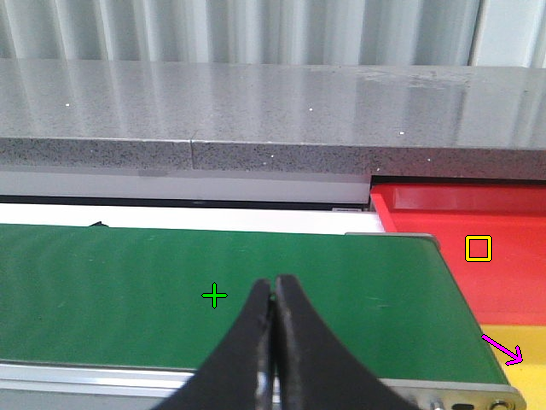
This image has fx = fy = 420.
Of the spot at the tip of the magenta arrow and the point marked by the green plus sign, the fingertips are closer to the point marked by the green plus sign.
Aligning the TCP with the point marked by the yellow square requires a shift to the right.
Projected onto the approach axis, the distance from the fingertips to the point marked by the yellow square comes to 32.4 cm.
